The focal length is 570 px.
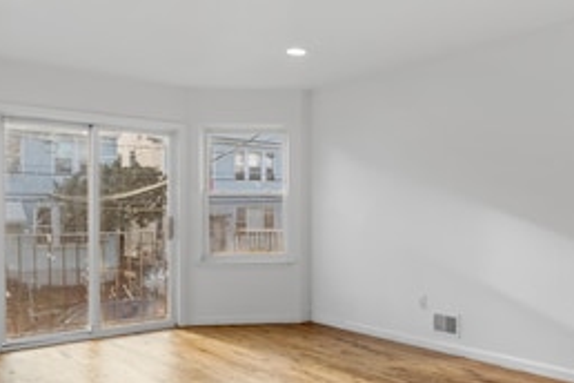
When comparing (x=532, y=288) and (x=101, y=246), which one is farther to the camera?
(x=101, y=246)

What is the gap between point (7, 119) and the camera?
572 cm

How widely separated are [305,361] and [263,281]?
1837 mm

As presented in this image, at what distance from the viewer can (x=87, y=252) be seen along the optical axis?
6047 mm

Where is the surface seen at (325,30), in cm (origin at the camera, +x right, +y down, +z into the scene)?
(33, -118, 434)

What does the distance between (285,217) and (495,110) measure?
2843mm

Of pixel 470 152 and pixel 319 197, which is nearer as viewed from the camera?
pixel 470 152

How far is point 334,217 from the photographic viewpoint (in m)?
6.05

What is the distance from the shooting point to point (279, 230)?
256 inches

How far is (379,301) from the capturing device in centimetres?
545

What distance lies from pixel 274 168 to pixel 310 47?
6.46 ft

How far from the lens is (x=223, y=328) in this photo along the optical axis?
616cm

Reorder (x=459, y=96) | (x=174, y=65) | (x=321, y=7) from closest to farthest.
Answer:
(x=321, y=7), (x=459, y=96), (x=174, y=65)

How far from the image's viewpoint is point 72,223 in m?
6.00

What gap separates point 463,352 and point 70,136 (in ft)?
13.6

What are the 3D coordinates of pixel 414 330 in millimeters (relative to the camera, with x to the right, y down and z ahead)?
(1184, 1270, 5030)

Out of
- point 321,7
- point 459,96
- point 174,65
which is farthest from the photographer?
point 174,65

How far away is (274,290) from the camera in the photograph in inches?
251

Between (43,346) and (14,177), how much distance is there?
153 cm

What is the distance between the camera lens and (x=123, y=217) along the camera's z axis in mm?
6238

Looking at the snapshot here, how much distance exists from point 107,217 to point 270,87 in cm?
208

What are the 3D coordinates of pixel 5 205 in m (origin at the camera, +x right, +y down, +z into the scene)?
(-2.35, 0.15, 5.67)

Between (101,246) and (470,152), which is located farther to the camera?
(101,246)
